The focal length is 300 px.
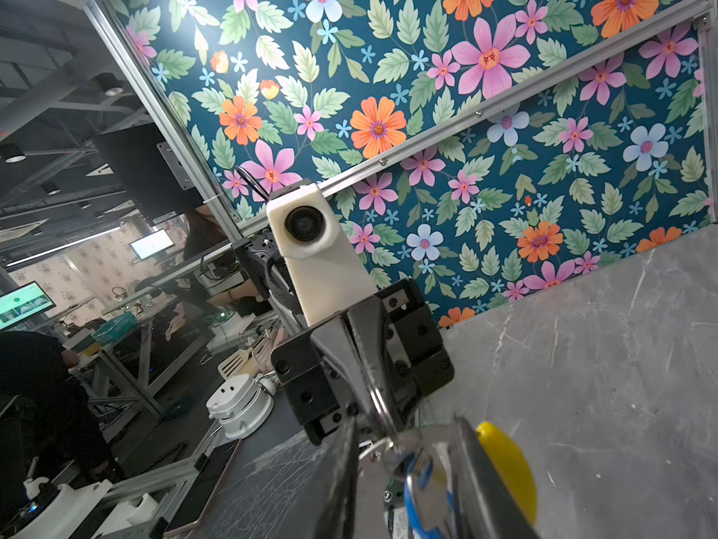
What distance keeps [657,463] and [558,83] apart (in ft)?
1.996

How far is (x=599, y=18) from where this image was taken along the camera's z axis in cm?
49.1

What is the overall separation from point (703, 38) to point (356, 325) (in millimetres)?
820

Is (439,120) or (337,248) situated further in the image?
(439,120)

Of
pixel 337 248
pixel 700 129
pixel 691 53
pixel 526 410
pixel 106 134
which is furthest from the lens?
pixel 106 134

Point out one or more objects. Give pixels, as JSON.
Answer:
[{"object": "blue-tagged key", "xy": [421, 494]}]

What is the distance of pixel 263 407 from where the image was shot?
30.02 inches

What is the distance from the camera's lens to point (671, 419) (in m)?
0.318

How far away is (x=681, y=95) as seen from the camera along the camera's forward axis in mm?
505

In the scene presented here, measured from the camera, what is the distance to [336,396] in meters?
0.185

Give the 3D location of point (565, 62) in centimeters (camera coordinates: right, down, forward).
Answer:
(39.0, -36.8, 51.3)

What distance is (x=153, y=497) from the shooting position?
2.459 feet

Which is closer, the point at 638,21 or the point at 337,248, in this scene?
the point at 337,248

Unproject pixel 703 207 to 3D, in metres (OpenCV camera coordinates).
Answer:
(0.770, -0.129, 0.567)

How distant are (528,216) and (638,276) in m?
0.238

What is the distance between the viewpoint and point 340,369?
0.144 m

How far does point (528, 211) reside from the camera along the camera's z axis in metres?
0.645

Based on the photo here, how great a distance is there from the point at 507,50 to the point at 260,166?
0.559 meters
